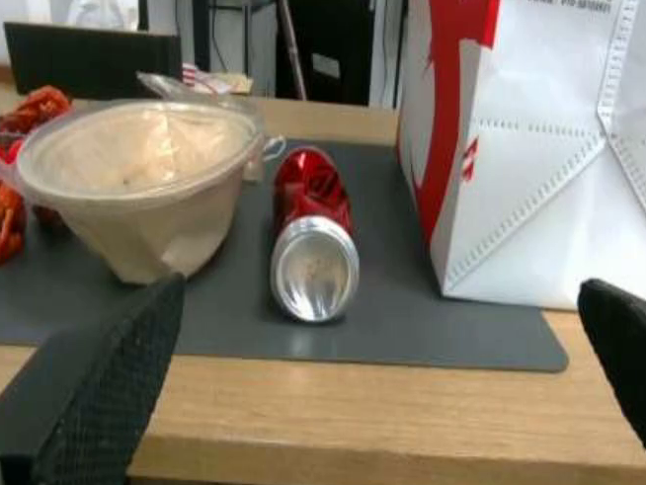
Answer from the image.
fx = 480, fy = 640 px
Q: Verify: the spot at pixel <315, 2> has smaller depth from the camera than the spot at pixel <475, 162>. Write 1 for yes and 0 for no.
A: 0
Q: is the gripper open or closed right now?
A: wide open
Q: How far is the soda can at <313, 237> from where the picture was taken?
A: roughly 29cm
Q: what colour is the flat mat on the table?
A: dark grey
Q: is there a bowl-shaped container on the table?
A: yes, there's one on the left side of the mat.
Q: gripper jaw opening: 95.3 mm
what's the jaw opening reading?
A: 95.3 mm
Q: camera to the spot at pixel <635, 385> distance pls
A: roughly 10cm
